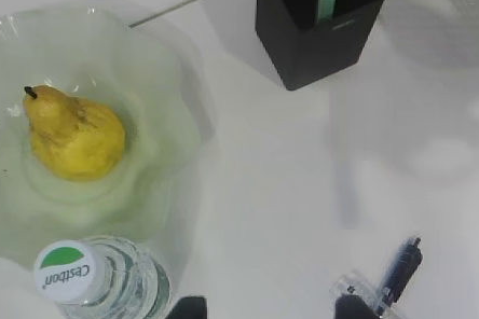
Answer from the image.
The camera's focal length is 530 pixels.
Would moving the pear at x=77, y=132 left or right bring it to the horizontal centre of the image?
A: left
B: right
B

Is the pear at x=77, y=132 narrow enough to be grasped by fingers that can open only to 2 in?
A: No
B: Yes
A

